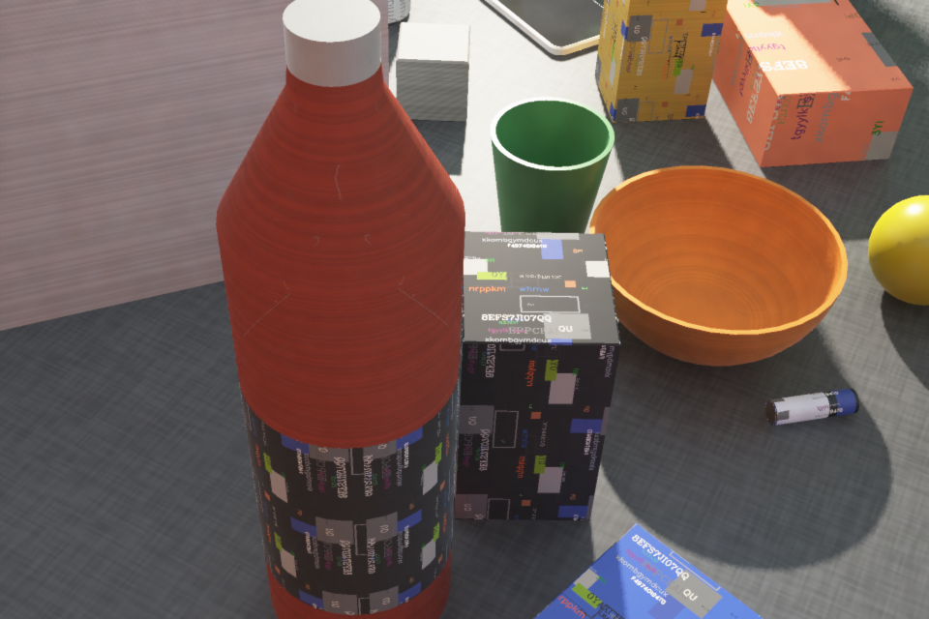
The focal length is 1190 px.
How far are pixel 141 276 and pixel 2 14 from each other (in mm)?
186

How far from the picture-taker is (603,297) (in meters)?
0.54

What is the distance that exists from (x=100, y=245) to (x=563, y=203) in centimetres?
27.2

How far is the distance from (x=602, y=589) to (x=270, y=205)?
0.23 m

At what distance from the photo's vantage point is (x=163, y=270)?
0.71 meters

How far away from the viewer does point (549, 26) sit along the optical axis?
0.95 m

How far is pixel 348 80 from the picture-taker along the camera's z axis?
1.206ft

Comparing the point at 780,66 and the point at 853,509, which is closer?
the point at 853,509

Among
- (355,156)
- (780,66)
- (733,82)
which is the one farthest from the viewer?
(733,82)

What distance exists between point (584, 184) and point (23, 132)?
31.5 cm

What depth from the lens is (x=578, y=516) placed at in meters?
0.61

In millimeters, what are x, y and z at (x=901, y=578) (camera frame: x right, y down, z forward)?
(218, 135, 594)

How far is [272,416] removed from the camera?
445 millimetres

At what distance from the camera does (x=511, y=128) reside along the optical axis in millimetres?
744

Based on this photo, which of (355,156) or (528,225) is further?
(528,225)

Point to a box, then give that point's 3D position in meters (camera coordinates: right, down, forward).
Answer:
(533, 374), at (0.031, 0.029, 0.535)

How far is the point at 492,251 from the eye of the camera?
56.4 centimetres

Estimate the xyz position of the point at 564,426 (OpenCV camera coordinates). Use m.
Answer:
(0.047, 0.055, 0.560)
